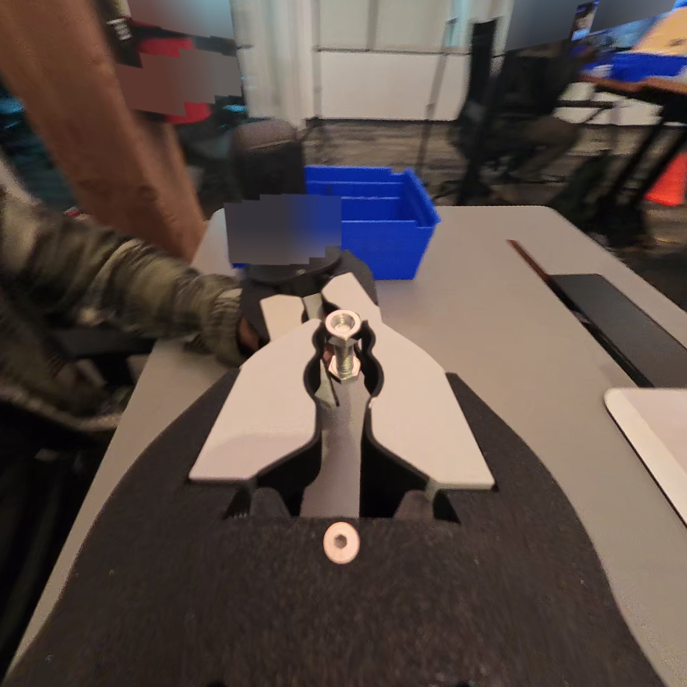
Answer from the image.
| distant one of the surface at (316,80), the surface at (261,484) | the surface at (316,80) |
| the surface at (297,77) z distance from camera | 364.5 cm |
| closer: the surface at (225,181) or the surface at (79,239) | the surface at (79,239) |
| the surface at (515,219) depth estimate | 62.8 cm |
| the surface at (215,494) camera range | 6.0 cm |
